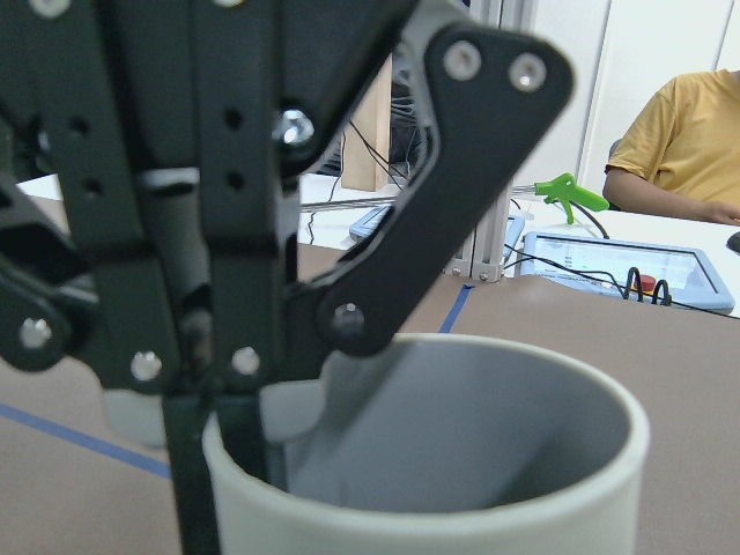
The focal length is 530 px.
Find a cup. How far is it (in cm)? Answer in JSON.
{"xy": [441, 444], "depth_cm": 14.2}
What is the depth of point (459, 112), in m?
0.084
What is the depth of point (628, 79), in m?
2.158
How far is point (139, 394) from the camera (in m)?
0.104
